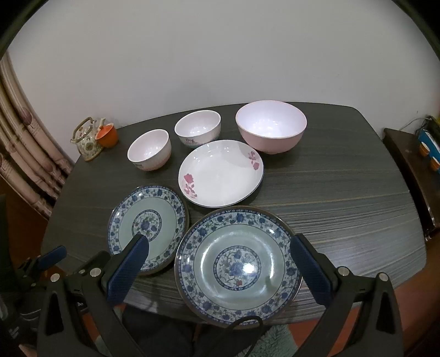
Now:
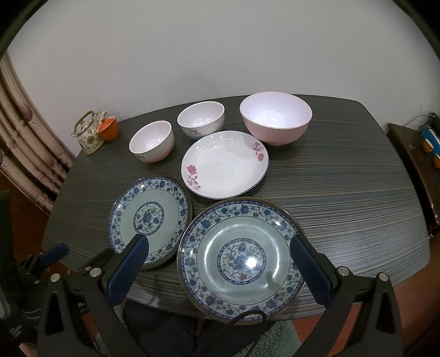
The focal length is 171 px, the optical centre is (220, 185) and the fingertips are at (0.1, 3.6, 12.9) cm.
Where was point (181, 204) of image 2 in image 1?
[179, 212]
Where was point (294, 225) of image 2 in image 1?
[288, 232]
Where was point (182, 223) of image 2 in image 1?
[179, 231]
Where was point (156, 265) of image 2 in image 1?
[154, 271]
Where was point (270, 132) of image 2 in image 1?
[265, 141]
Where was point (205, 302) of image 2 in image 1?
[202, 307]
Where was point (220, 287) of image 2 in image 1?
[216, 293]
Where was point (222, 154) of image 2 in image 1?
[218, 163]
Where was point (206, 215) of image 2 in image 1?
[203, 223]
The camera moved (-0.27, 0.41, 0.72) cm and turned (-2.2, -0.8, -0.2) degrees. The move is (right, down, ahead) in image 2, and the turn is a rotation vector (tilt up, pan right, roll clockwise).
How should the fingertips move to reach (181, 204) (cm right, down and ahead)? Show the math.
In image 1: (179, 212)
Lens distortion: small
With the camera's turn undone = (179, 212) rotated by (2.2, 0.8, 0.2) degrees = (182, 205)
Shift in x = 182 − 181 = 1 px, too small to triangulate
Estimated depth ≈ 29.4 cm
Right of the camera ≈ -6.8 cm
Down from the camera ≈ 3.4 cm
Offset = (right, down, depth) − fingertips = (-6.8, 3.4, 29.4) − (0.1, 3.6, 12.9) = (-6.9, -0.2, 16.5) cm
Would the fingertips close on that exact spot? no
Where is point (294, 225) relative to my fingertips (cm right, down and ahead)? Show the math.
In image 1: (288, 232)
Lens distortion: small
With the camera's turn undone = (288, 232) rotated by (2.2, 0.8, 0.2) degrees = (290, 225)
Shift in x = 290 − 294 = -4 px, too small to triangulate
Estimated depth ≈ 22.6 cm
Right of the camera ≈ 10.8 cm
Down from the camera ≈ 5.8 cm
Offset = (right, down, depth) − fingertips = (10.8, 5.8, 22.6) − (0.1, 3.6, 12.9) = (10.7, 2.2, 9.7) cm
Would the fingertips close on that exact spot? no
